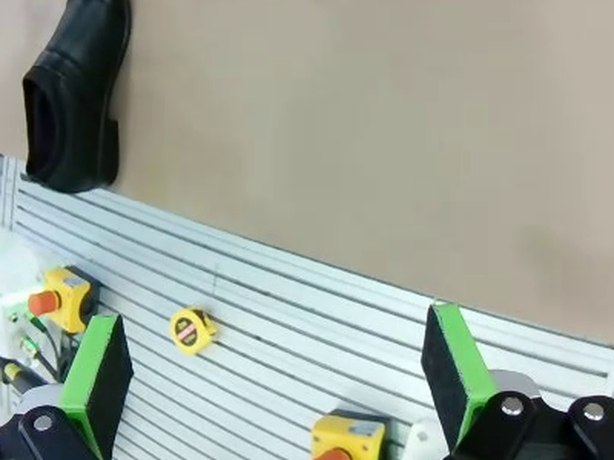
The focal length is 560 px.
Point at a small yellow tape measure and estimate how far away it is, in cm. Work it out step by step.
Pixel: (191, 327)
Opposite edges: (179, 312), (204, 347)
Apparent size = √((204 - 179)² + (347 - 312)²) = 43 px
Physical size ≈ 5.6 cm
Distance = focal length × physical size / apparent size = 560 × 5.6 / 43 = 72.9 cm
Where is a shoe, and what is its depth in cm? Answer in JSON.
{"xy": [74, 151], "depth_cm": 53.4}
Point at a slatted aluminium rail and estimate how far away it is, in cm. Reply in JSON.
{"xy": [320, 339], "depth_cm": 61.7}
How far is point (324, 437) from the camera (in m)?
0.55
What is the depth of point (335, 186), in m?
0.45
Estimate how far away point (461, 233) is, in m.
0.40
